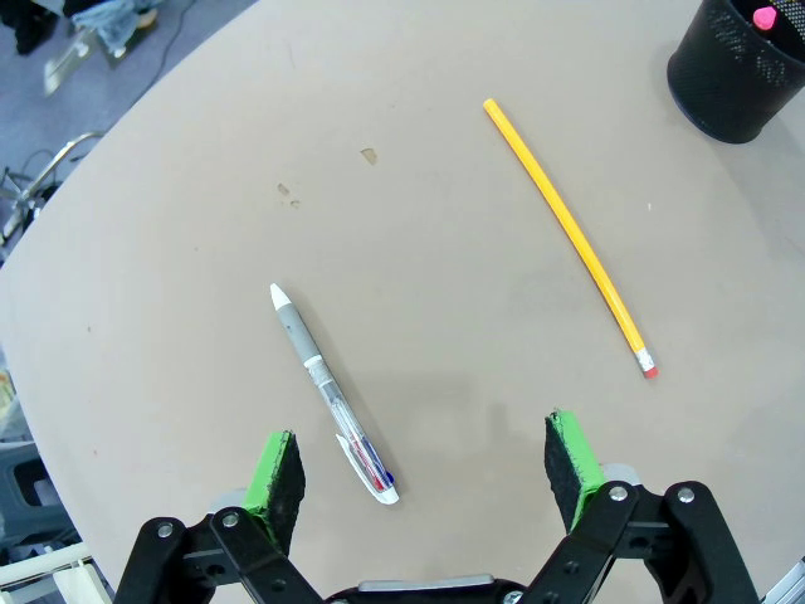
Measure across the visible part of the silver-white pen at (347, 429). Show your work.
Real span ~ 13.9 cm
Endpoints: (270, 293), (390, 503)
Span in the image = sqrt((390 - 270)**2 + (503 - 293)**2) = 242 px
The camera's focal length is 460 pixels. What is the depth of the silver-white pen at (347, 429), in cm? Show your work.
Depth = focal length * real span / span in the image = 460 * 13.9 / 242 = 26.4 cm
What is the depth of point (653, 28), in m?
0.247
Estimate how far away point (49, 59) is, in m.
1.582
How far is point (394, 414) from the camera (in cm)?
25.0
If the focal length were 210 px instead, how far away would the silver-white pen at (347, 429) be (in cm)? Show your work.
Depth = focal length * real span / span in the image = 210 * 13.9 / 242 = 12.1 cm
